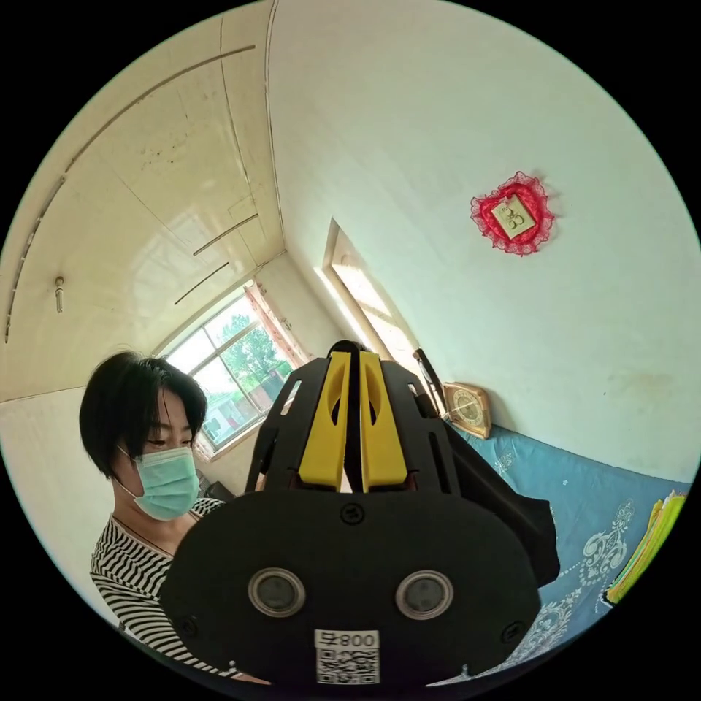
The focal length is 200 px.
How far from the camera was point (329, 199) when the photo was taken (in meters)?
1.522

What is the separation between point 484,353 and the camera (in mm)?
1087

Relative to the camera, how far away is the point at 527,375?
0.836m

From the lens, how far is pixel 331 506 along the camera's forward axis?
0.151 feet

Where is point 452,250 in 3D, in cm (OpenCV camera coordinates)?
(50.6, -52.8, 88.2)

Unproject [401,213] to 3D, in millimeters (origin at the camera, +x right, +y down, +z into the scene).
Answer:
(288, -822, 999)

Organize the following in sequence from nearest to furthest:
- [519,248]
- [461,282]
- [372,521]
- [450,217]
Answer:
[372,521], [519,248], [450,217], [461,282]

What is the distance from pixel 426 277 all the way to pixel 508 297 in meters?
0.557

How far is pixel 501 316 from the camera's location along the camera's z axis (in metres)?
0.842

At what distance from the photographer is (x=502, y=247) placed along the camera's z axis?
0.625 meters

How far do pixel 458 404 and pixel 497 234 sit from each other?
1170mm

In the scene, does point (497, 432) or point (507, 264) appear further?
point (497, 432)

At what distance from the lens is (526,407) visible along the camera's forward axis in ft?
2.840

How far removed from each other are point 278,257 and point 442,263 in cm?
421.8

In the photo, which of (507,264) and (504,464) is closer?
(507,264)

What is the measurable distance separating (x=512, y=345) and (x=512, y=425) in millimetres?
603

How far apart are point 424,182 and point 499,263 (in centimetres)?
50.9

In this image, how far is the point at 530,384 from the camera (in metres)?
0.813

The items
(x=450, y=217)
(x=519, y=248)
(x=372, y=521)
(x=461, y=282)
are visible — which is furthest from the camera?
(x=461, y=282)

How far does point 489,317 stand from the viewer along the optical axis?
91.7cm

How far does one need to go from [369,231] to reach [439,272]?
68.0 cm

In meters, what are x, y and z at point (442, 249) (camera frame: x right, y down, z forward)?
(0.477, -0.558, 0.931)

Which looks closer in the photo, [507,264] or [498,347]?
[507,264]
